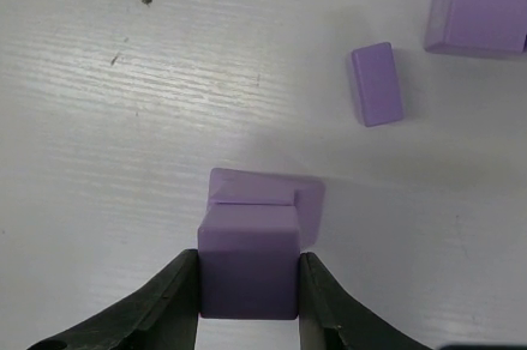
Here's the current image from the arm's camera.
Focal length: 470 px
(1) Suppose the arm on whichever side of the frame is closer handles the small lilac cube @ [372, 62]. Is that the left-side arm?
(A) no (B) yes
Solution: (A)
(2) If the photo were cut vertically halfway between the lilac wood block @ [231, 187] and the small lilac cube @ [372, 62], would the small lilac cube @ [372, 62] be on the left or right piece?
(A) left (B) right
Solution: (B)
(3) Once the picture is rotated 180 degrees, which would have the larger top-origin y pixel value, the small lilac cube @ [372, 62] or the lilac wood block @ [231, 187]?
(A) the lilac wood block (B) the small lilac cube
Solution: (B)
